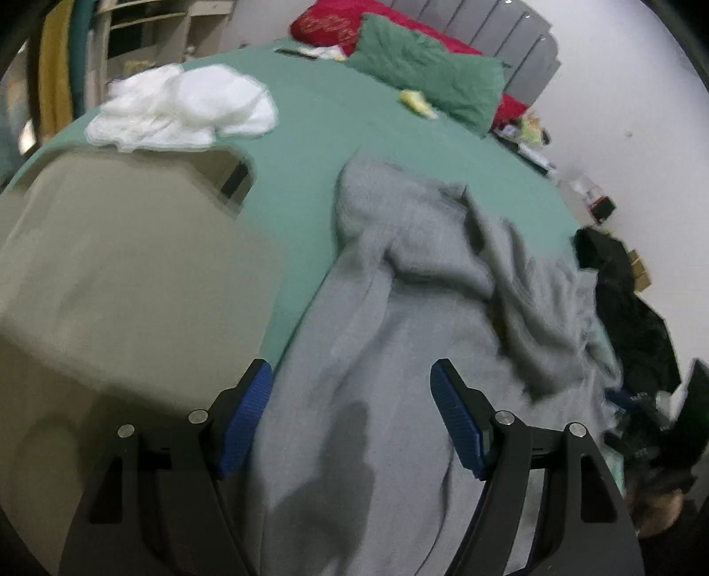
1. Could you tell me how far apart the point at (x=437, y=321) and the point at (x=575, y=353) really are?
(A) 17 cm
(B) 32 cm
A
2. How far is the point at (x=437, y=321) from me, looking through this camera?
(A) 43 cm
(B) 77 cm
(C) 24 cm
C
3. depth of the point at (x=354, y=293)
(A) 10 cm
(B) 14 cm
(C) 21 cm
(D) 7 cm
C
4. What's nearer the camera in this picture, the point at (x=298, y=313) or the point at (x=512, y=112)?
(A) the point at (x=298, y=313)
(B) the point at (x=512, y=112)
A
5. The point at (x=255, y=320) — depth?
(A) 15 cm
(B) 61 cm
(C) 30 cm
A
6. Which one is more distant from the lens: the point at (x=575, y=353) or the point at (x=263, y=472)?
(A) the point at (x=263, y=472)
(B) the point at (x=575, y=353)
B
